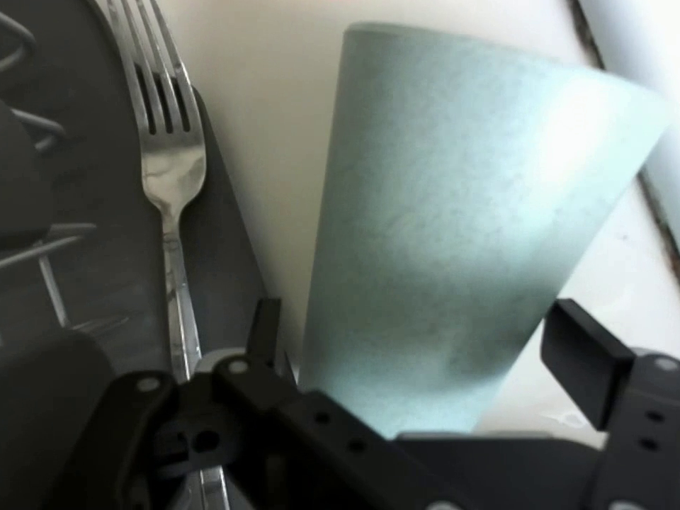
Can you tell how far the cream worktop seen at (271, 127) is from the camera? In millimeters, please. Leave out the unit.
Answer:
203
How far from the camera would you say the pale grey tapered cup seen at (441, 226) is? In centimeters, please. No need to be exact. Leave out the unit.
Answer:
12
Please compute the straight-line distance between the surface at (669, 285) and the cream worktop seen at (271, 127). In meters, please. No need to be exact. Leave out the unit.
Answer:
0.16
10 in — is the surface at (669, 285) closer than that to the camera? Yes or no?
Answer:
yes
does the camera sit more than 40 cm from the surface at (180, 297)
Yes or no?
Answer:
no
